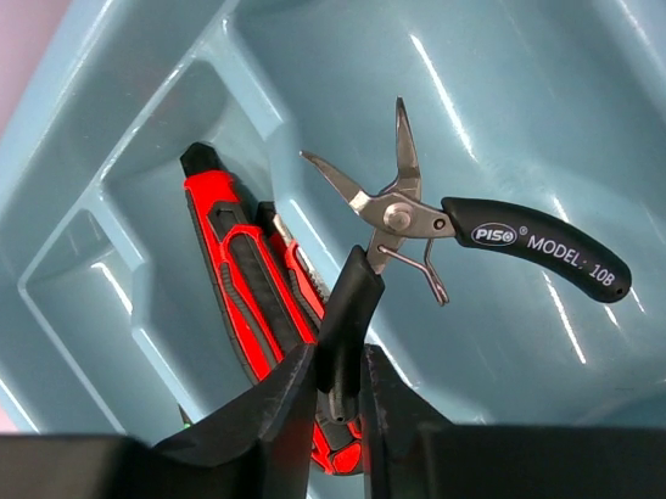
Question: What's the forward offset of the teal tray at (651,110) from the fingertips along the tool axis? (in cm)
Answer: 3.8 cm

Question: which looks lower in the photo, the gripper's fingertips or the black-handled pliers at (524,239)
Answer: the gripper's fingertips

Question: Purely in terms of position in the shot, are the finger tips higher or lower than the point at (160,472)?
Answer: higher

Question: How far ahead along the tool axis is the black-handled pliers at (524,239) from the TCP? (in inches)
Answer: 0.4 in

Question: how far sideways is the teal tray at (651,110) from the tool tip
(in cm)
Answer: right 8.5 cm

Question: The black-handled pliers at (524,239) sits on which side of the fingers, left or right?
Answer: right

